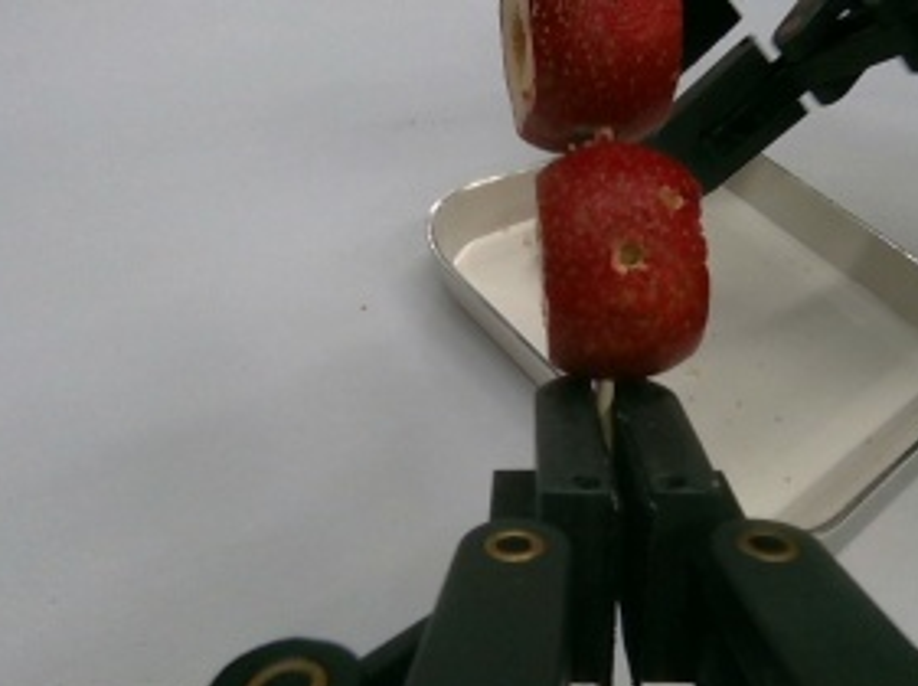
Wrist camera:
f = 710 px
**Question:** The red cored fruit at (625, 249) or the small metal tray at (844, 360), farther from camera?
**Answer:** The small metal tray

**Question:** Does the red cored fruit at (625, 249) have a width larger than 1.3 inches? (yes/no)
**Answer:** No

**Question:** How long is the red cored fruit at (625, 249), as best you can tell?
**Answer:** 31 millimeters

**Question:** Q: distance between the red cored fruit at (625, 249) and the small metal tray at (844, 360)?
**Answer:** 172 millimeters

